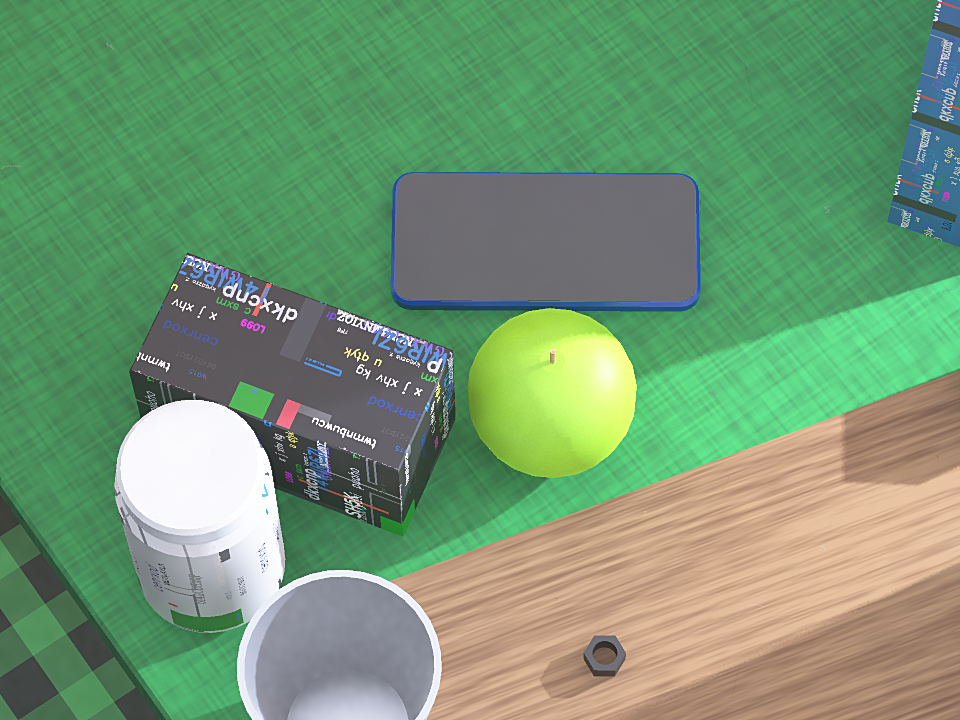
The distance from the camera to the box at (305, 388) comes out to 1.5 m.
The phone at (545, 241) has a depth from the camera of 1.6 m.
In this image, the depth of the jar at (200, 515) is roughly 1.4 m.
The distance from the camera to the point at (155, 359) is 1.5 m.
Seen from the camera, the nut at (609, 644) lies at a depth of 1.5 m.
The estimated depth of the point at (934, 66) from the camera is 1.4 m.
From the viewpoint of this photo, the point at (261, 191) is 1.6 m away.
